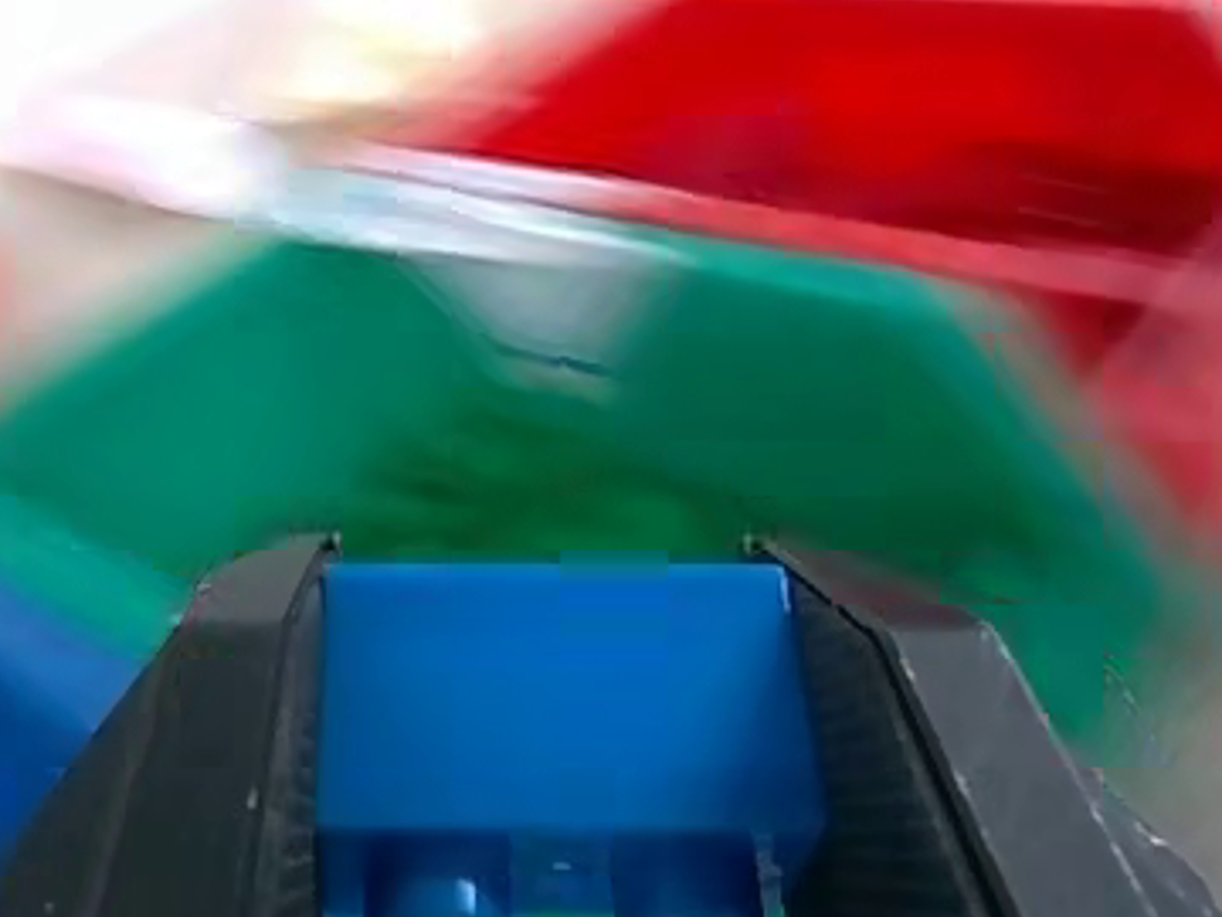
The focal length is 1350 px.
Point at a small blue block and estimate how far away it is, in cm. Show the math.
Location: (554, 735)
Endpoints: (570, 568), (570, 911)
Size in pixels = 911 − 568 = 343 px
Real size ≈ 2.4 cm
Distance = focal length × real size ÷ size in pixels = 1350 × 2.4 ÷ 343 = 9.4 cm
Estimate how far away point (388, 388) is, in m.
0.30
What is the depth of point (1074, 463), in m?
0.21
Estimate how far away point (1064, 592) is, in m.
0.22
